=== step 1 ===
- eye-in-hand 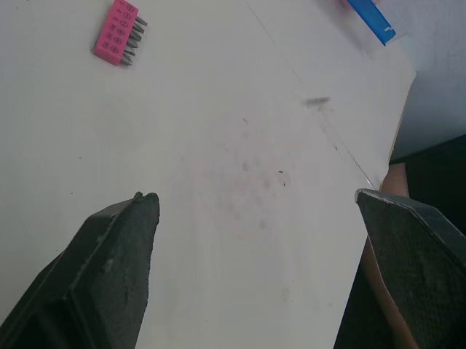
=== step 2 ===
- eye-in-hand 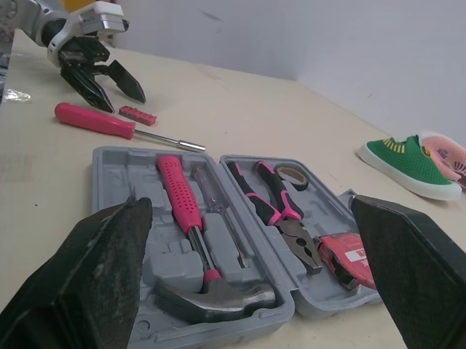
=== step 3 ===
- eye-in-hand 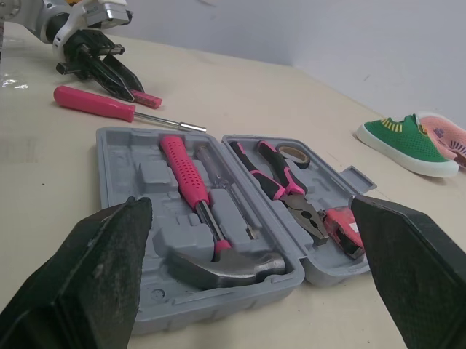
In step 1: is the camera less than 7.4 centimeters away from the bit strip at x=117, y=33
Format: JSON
{"value": false}
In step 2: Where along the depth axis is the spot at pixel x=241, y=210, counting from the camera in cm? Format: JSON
{"value_cm": 25.7}
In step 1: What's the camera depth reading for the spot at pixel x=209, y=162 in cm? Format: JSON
{"value_cm": 21.7}
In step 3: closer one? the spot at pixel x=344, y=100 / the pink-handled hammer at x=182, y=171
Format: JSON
{"value": "pink-handled hammer at x=182, y=171"}
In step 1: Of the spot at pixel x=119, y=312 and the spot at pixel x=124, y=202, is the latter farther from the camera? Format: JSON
{"value": true}
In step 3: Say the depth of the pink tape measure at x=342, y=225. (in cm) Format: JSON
{"value_cm": 24.0}
